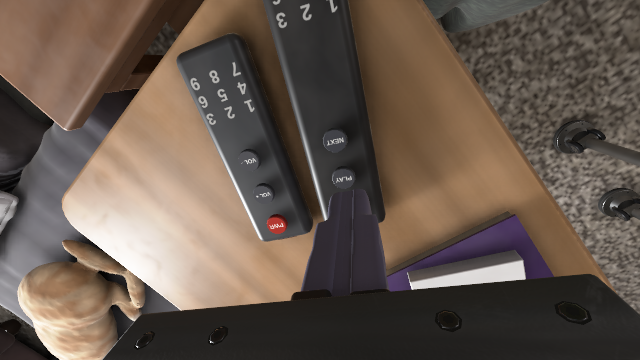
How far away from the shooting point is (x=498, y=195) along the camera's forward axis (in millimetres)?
196

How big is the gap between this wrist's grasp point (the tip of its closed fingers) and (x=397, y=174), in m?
0.07

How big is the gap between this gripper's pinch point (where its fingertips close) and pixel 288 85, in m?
0.08

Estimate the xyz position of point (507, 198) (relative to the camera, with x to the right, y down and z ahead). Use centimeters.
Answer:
(13.8, 1.4, 19.6)

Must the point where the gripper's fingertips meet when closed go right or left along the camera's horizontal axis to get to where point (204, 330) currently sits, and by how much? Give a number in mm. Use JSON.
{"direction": "left", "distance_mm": 46}

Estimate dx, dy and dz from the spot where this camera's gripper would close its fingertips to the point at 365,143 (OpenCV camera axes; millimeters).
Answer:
(12, -39, 24)

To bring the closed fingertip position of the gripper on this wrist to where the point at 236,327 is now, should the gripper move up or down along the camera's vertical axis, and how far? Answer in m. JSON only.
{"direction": "down", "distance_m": 0.020}

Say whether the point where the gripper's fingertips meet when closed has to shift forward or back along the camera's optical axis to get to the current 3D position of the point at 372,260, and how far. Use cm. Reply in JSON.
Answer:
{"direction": "back", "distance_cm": 6.1}

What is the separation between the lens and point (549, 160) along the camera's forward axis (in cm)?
81.3

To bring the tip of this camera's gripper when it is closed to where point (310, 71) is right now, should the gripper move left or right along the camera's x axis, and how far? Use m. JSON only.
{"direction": "left", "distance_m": 0.023}

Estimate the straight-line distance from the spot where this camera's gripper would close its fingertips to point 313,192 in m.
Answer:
0.07

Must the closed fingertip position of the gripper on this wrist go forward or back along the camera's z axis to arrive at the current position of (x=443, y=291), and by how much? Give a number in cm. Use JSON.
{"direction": "back", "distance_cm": 9.3}

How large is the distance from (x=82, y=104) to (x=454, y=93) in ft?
1.35

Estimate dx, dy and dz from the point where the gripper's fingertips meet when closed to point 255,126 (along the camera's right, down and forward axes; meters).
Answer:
(-0.061, -0.051, 0.027)

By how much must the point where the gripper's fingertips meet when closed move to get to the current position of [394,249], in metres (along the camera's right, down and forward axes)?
(0.045, 0.044, 0.075)

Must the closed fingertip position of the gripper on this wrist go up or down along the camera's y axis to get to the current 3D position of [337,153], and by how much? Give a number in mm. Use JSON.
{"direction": "up", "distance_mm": 32}

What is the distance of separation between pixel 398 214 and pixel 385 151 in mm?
54

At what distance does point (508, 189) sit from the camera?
19.3cm

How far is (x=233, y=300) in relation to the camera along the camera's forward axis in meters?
0.28

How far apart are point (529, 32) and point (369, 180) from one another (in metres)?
0.81
